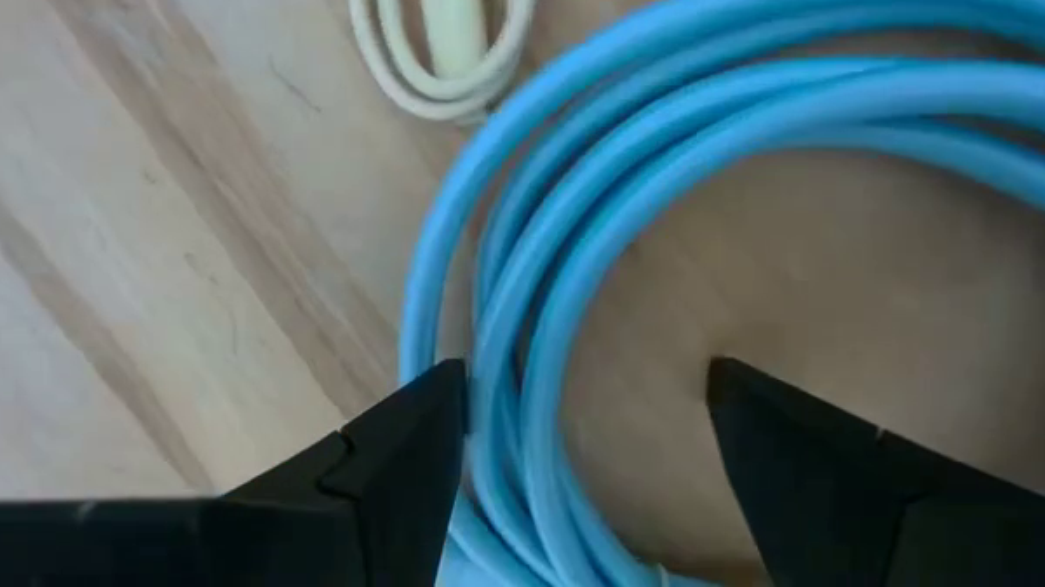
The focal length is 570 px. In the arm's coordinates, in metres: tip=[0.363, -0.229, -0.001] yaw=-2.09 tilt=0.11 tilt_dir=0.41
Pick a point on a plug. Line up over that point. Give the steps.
Plug: at (446, 30)
Going straight down, the gripper lands at: (586, 378)
Gap right in the picture ≈ -0.023 m
Gap up in the picture ≈ 0.063 m
Picture right, in the arm's axes = (cos(yaw), sin(yaw)) = (cos(-2.09), sin(-2.09)) = (-0.496, -0.868)
Picture up, in the arm's axes = (-sin(yaw), cos(yaw)) = (0.868, -0.496)
Move = gap right * picture right + gap up * picture up = -0.023 * (-0.496, -0.868) + 0.063 * (0.868, -0.496) = (0.066, -0.011) m
New position = tip + move = (0.363, -0.229) + (0.066, -0.011) = (0.429, -0.240) m
Length of the move = sqrt(0.066^2 + (-0.011)^2) = 0.067 m
Lined up before the move (within 0.02 m)? 0.067 >= 0.02, so no
